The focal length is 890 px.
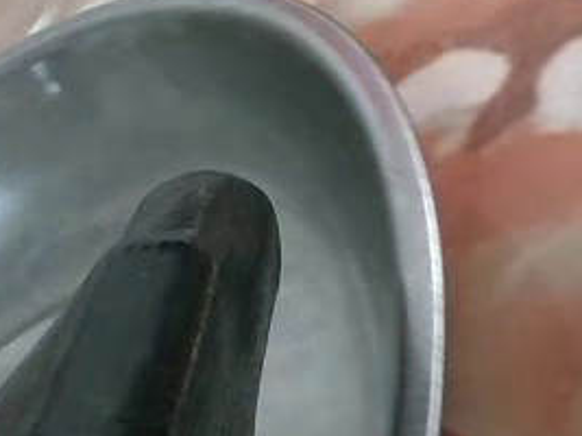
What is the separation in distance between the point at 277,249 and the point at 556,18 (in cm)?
7.8

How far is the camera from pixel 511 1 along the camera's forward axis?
0.163 m

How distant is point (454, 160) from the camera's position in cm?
14.8

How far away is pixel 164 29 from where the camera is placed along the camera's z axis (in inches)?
6.73

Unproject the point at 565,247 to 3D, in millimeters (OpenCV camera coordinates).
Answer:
(40, 4, 124)

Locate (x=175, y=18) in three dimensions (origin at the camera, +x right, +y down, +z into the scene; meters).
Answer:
(-0.021, -0.037, 0.168)

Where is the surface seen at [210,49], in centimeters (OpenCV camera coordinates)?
(-1.4, -3.1, 16.6)

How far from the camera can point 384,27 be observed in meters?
0.182

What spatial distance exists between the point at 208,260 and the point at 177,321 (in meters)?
0.010

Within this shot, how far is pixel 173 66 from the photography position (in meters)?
0.174

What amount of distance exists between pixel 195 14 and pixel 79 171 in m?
0.045

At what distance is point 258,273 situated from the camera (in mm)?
94

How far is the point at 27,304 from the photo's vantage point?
193 millimetres

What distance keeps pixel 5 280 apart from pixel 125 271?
127 mm

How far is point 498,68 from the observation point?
0.508 ft

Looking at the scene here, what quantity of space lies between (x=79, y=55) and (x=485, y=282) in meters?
0.095

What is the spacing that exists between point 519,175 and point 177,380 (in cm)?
8.7

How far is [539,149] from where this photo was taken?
13.9cm
